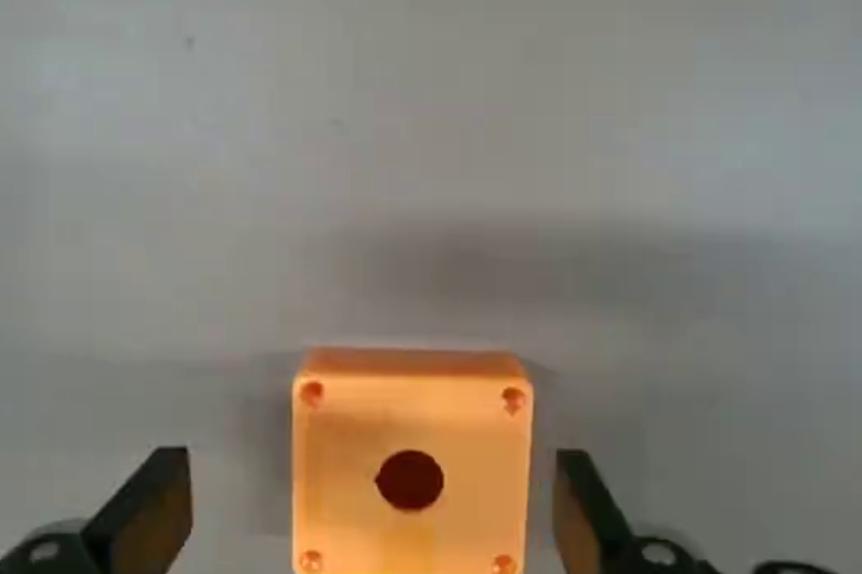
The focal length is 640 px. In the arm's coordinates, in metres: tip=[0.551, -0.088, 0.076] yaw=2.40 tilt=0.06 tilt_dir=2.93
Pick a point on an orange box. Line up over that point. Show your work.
Orange box: pixel (412, 437)
Going straight down, the gripper lands at: (378, 399)
Error right in the image: about 0.010 m
Error up in the image: about -0.012 m
Image right, in the arm's axes = (cos(yaw), sin(yaw)) = (cos(2.40), sin(2.40)) = (-0.737, 0.675)
Image up, in the arm's axes = (-sin(yaw), cos(yaw)) = (-0.675, -0.737)
Move = error right * image right + error up * image up = 0.010 * (-0.737, 0.675) + (-0.012) * (-0.675, -0.737) = (0.001, 0.016) m
New position = tip + move = (0.551, -0.088) + (0.001, 0.016) = (0.552, -0.072) m
Length of the move = sqrt(0.001^2 + 0.016^2) = 0.016 m
Lined up before the move (within 0.02 m)? 0.016 < 0.02, so yes
